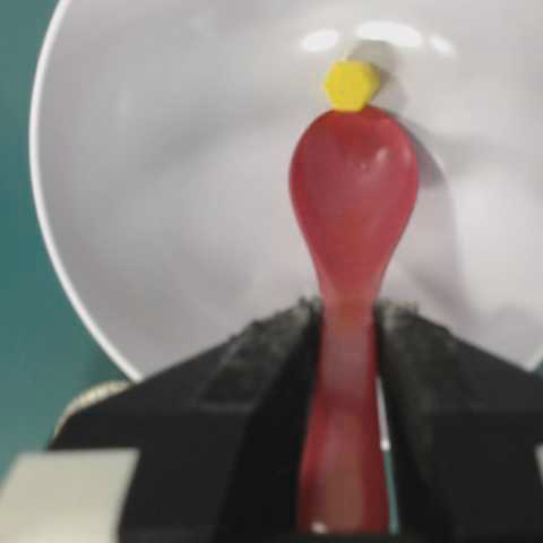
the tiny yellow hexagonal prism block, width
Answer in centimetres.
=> Approximately 1.6 cm.
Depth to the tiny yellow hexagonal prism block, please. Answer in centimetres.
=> Looks like 20.0 cm.
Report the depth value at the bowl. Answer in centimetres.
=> Its depth is about 21.4 cm.
